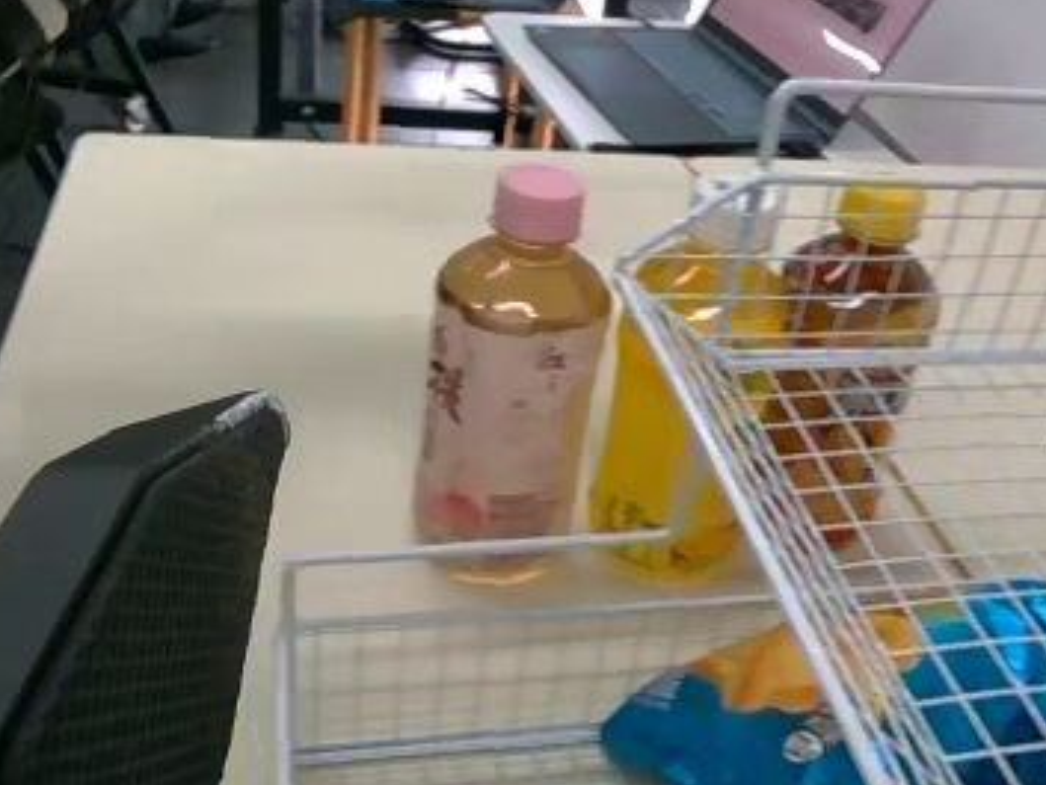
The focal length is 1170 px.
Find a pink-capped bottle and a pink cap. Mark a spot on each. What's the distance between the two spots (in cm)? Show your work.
Pink-capped bottle: pixel (520, 321), depth ≈ 38.7 cm
Pink cap: pixel (540, 196), depth ≈ 38.5 cm
Gap across the image ≈ 4.2 cm
Depth gap = 38.7 - 38.5 = 0.2 cm
Straight-line distance = √(gap across the image² + depth gap²) = √(4.2² + 0.2²) = 4.2 cm
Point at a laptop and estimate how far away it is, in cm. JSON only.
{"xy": [822, 1], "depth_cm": 127.0}
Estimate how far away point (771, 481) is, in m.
0.272
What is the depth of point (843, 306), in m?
0.424
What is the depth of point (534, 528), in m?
0.427
